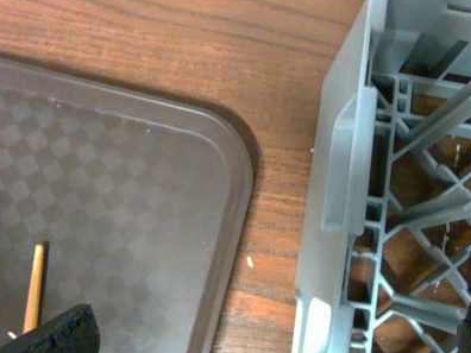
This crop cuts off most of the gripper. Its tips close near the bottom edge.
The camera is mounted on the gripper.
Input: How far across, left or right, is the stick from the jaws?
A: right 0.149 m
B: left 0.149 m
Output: B
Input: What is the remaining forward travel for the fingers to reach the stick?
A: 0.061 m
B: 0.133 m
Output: B
